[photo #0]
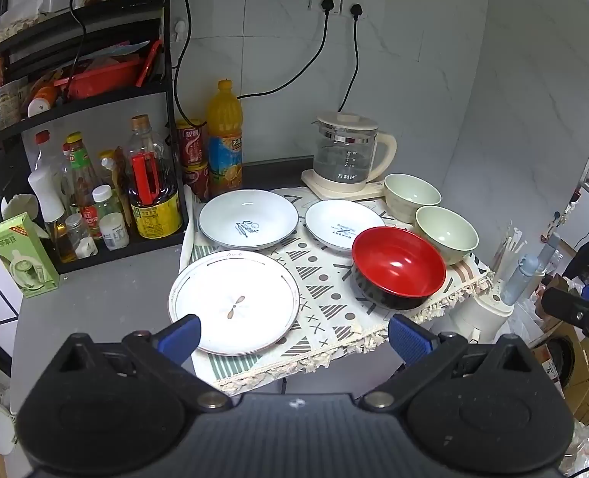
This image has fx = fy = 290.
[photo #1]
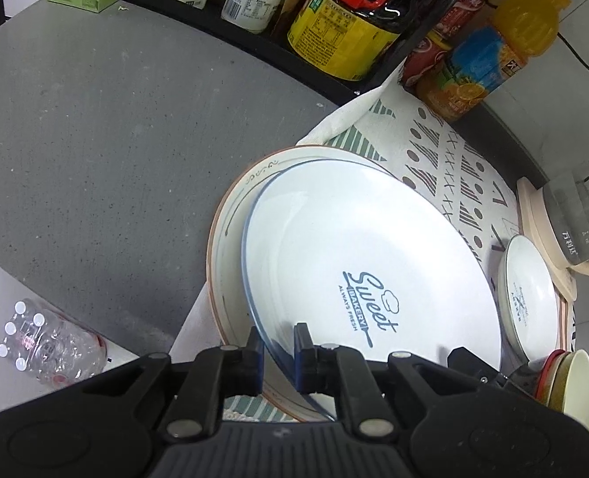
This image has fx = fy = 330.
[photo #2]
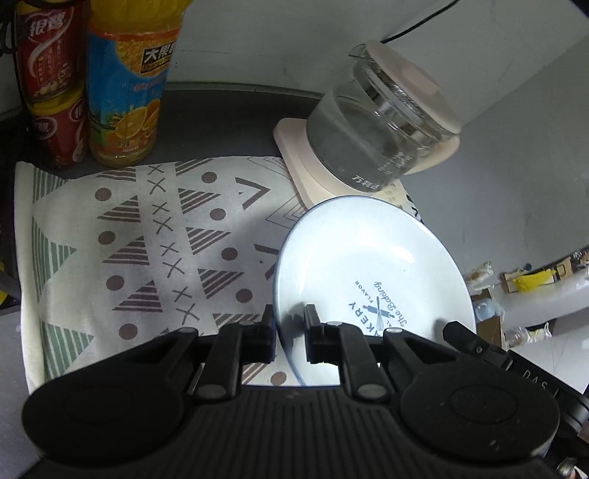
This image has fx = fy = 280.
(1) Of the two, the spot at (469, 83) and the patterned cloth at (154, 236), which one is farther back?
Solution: spot at (469, 83)
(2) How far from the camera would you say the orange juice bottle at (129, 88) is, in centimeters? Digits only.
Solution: 15.7
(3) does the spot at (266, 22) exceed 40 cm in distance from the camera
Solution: No
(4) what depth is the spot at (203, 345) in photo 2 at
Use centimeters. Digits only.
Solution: 9.1
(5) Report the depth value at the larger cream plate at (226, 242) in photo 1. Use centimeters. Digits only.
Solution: 17.4
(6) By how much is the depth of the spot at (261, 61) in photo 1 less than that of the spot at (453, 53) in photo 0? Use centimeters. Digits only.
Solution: 44.3
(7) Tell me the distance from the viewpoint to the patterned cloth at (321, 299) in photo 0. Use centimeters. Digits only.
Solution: 45.0
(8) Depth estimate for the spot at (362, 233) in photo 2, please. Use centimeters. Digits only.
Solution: 19.7
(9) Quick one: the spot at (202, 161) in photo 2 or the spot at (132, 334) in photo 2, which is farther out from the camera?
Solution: spot at (202, 161) in photo 2
